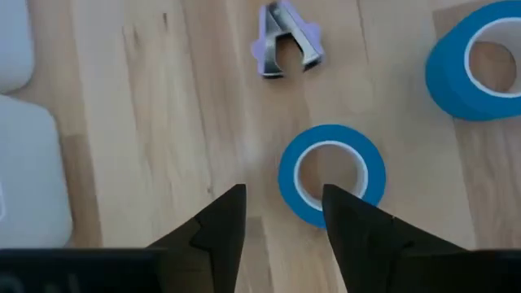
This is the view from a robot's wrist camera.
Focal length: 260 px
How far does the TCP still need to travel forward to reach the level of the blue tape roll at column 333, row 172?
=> 0.064 m
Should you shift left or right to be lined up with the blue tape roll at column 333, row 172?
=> right
